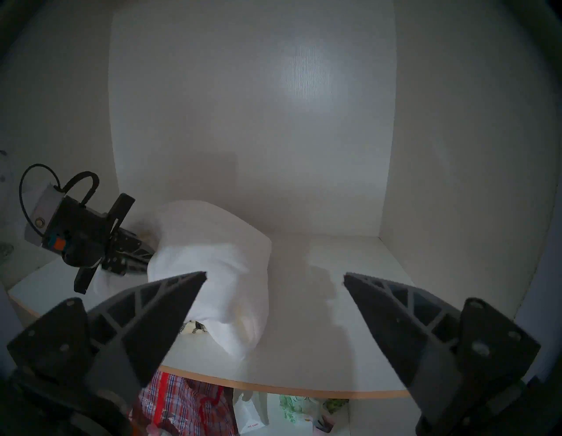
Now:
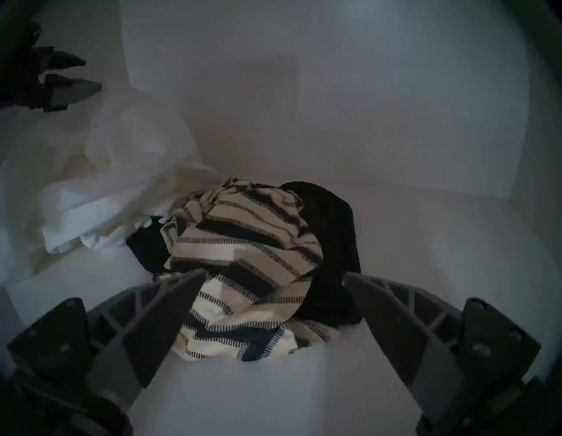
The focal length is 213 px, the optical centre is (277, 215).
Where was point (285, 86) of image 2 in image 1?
[228, 171]
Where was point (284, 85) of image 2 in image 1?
[228, 171]
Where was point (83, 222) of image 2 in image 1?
hidden
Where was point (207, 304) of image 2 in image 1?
hidden
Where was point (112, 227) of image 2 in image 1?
hidden
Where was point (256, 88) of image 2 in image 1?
[209, 171]
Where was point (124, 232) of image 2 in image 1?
hidden
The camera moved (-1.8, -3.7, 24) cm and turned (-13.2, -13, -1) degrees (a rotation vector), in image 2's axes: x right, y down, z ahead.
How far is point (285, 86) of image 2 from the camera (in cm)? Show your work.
In image 1: (228, 171)
Lens distortion: too large to triangulate
Depth by eye ~ 42.3 cm
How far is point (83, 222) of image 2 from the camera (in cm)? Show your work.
In image 1: hidden, so can't triangulate
Depth by eye ~ 24.5 cm
